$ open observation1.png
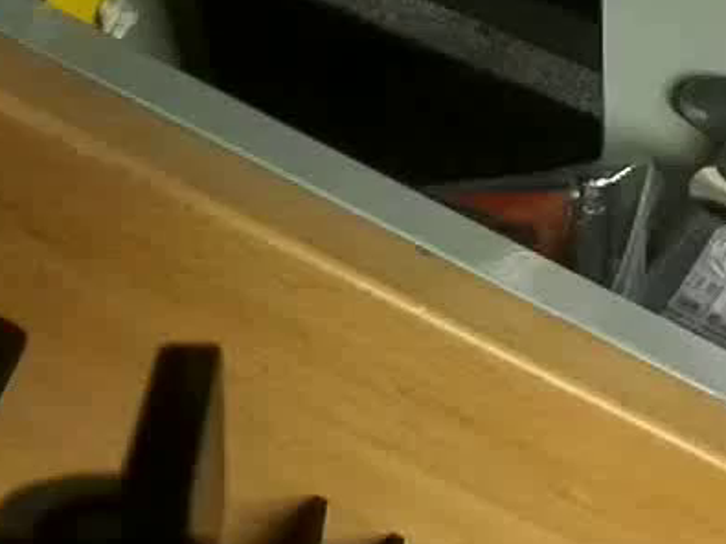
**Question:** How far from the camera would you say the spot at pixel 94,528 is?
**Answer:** Approximately 11.5 cm

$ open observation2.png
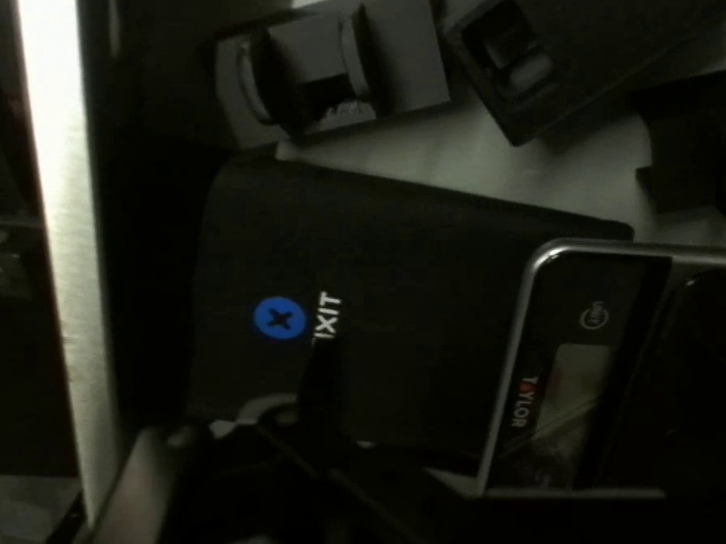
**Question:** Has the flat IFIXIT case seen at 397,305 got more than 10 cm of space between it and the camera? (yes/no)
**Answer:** Yes

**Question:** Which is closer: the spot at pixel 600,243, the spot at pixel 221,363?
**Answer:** The spot at pixel 600,243

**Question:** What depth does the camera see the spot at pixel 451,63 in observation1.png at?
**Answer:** Approximately 51.3 cm

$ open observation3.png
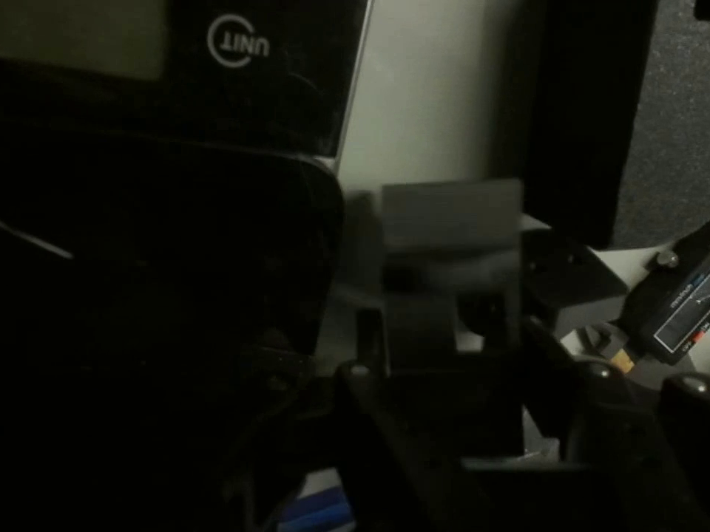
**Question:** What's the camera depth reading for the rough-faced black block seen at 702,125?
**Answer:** Approximately 14.4 cm

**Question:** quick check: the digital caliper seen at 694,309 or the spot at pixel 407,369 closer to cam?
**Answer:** The spot at pixel 407,369

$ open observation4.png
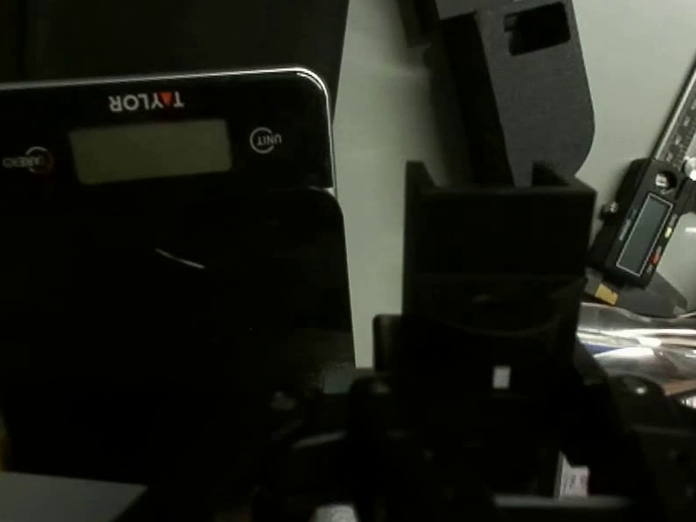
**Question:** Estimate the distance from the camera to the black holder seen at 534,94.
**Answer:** Approximately 27.2 cm

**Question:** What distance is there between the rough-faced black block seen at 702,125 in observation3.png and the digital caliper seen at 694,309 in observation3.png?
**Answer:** Approximately 9.4 cm

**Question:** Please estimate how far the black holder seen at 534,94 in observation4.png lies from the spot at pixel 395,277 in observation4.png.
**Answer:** Approximately 10.8 cm

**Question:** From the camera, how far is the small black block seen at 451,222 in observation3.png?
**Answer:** Approximately 14.3 cm

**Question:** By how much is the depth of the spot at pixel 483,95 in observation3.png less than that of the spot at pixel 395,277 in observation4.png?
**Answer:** 14.8 cm

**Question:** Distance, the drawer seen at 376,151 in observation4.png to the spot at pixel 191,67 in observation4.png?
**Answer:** Approximately 9.4 cm

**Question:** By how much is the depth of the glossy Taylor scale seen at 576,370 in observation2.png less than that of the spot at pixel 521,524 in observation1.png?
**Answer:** 23.1 cm

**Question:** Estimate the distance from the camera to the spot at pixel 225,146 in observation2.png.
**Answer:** Approximately 23.5 cm

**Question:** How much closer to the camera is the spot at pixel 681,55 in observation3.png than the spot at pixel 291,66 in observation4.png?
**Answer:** 13.5 cm

